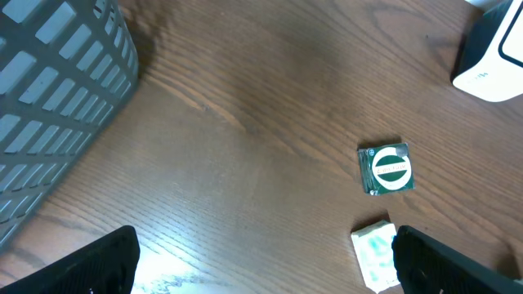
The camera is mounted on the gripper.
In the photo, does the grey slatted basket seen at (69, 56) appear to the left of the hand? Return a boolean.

true

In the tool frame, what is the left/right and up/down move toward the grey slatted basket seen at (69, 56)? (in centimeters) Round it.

You'd move 13 cm to the left and 5 cm up.

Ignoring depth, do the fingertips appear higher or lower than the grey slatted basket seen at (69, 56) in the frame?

In the frame, the fingertips appear lower than the grey slatted basket seen at (69, 56).

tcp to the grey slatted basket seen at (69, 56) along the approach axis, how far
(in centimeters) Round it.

Around 11 cm to go.

